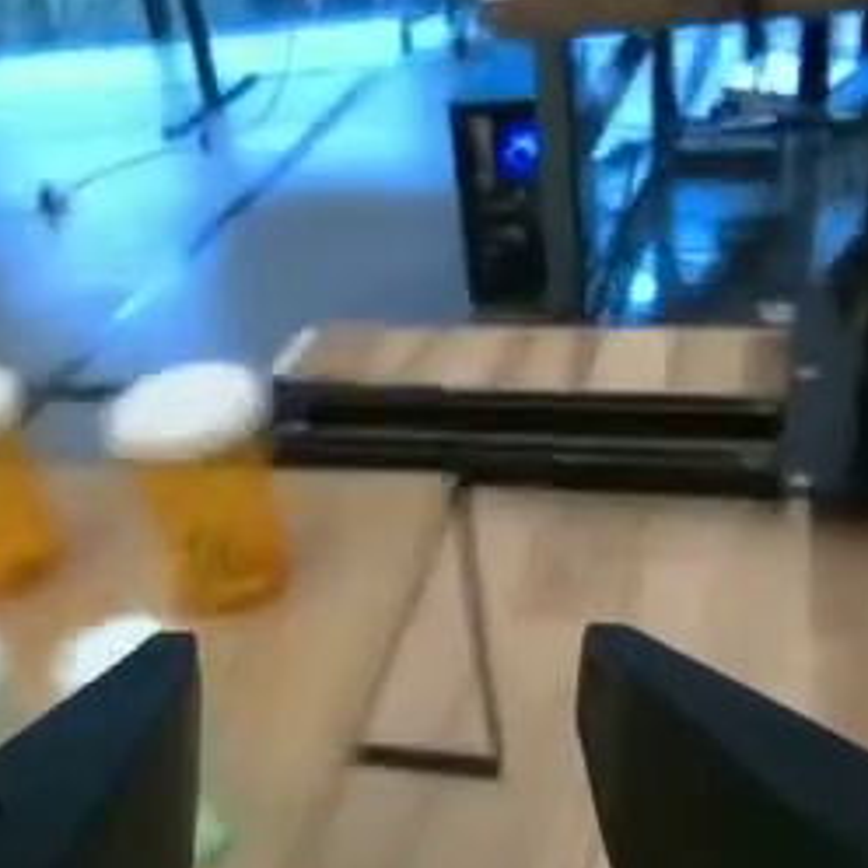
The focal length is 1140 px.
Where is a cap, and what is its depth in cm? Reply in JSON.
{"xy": [190, 407], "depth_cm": 32.6}
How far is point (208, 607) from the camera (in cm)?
34.8
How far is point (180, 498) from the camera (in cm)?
32.9
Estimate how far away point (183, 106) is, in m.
4.397
